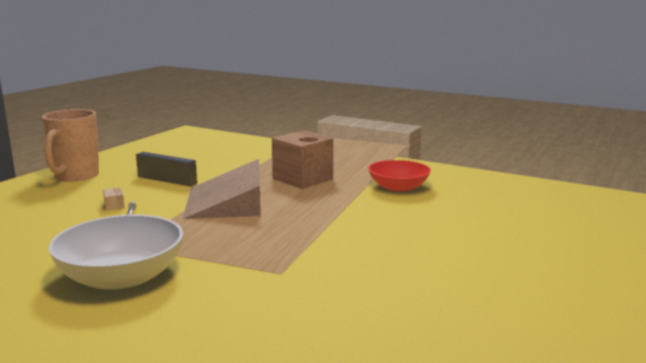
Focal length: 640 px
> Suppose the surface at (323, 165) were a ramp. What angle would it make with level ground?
Around 90°.
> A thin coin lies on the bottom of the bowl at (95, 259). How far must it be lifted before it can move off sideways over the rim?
Around 34mm.
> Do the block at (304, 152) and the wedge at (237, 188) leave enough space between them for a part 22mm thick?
Yes.
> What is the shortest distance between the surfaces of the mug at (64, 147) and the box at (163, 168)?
Around 63mm.
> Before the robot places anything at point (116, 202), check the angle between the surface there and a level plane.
Around 90°.
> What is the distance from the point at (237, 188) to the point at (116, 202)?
Around 166mm.
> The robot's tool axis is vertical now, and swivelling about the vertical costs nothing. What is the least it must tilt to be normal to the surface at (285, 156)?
Around 90°.
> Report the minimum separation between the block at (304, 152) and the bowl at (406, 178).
Around 56mm.
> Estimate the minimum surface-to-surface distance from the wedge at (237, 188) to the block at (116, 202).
Around 82mm.
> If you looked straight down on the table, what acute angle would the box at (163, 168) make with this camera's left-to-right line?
Around 27°.
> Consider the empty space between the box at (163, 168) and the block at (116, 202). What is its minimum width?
Around 92mm.
